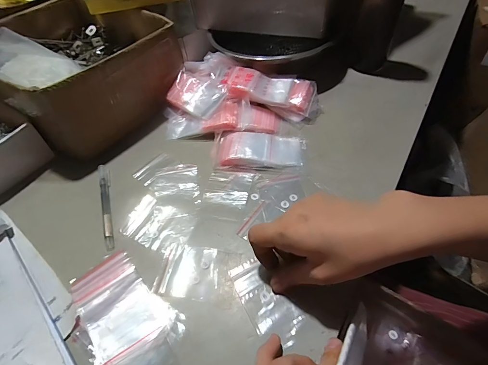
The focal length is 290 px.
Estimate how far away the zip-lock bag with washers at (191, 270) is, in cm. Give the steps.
Endpoints: (155, 280), (229, 279)
True size ≈ 8.1 cm
Size in pixels = √((229 - 155)² + (280 - 279)²) = 74 px
Depth = focal length · true size / size in pixels = 290 · 8.1 / 74 = 31.7 cm
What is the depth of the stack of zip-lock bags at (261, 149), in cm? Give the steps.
Endpoints: (218, 148), (303, 152)
True size ≈ 12.4 cm
Size in pixels = √((303 - 218)² + (152 - 148)²) = 85 px
Depth = focal length · true size / size in pixels = 290 · 12.4 / 85 = 42.3 cm
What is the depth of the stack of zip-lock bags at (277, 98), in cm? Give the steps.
Endpoints: (221, 82), (318, 102)
True size ≈ 16.2 cm
Size in pixels = √((318 - 221)² + (102 - 82)²) = 99 px
Depth = focal length · true size / size in pixels = 290 · 16.2 / 99 = 47.5 cm
